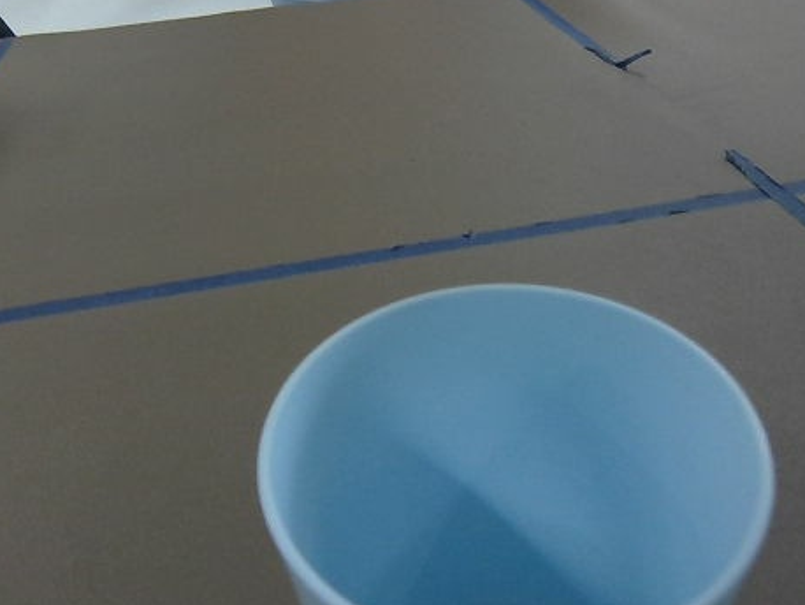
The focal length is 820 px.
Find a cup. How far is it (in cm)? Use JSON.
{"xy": [515, 475], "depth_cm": 17.7}
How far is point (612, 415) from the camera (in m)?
0.161
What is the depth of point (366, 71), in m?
0.521
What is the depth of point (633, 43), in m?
0.531
